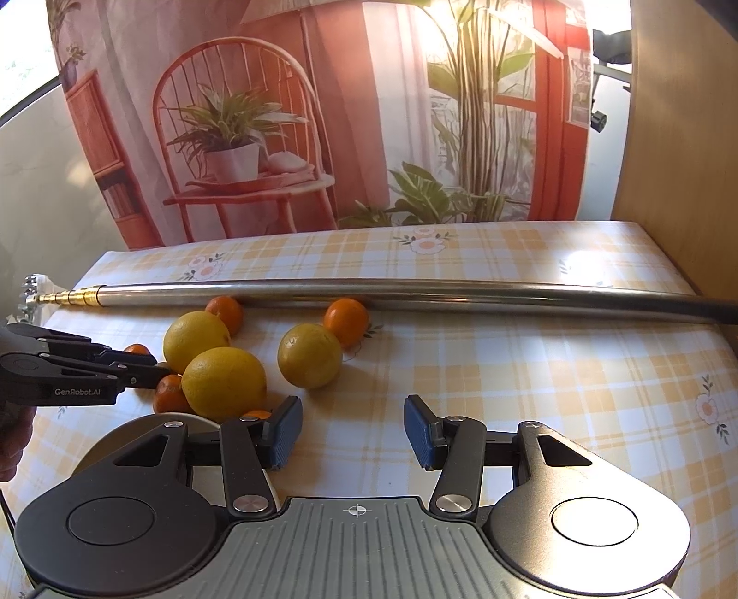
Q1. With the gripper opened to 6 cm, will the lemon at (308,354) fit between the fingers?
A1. Yep.

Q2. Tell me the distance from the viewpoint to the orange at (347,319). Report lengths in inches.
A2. 10.5 in or so.

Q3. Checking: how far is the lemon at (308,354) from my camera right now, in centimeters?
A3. Somewhere near 23.2 cm.

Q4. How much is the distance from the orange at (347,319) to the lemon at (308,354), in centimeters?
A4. About 4.9 cm.

